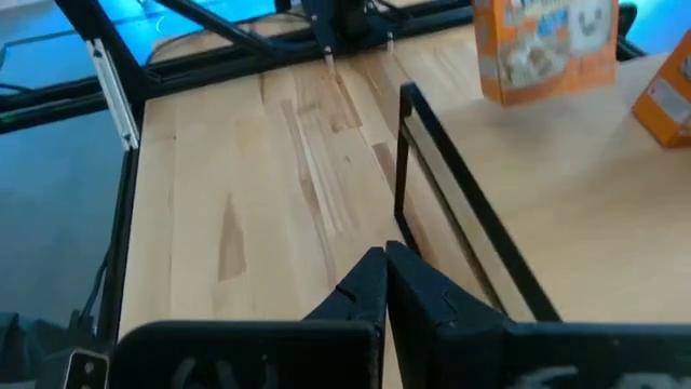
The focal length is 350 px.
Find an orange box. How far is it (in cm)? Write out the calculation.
Position in the image: (545, 39)
Edge pixels: (478, 52), (614, 52)
Size in the image = 614 − 478 = 136 px
Physical size ≈ 9.7 cm
Distance = focal length × physical size ÷ size in the image = 350 × 9.7 ÷ 136 = 25.0 cm
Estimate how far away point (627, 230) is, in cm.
21.0
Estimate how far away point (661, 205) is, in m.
0.218
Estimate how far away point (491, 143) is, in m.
0.260
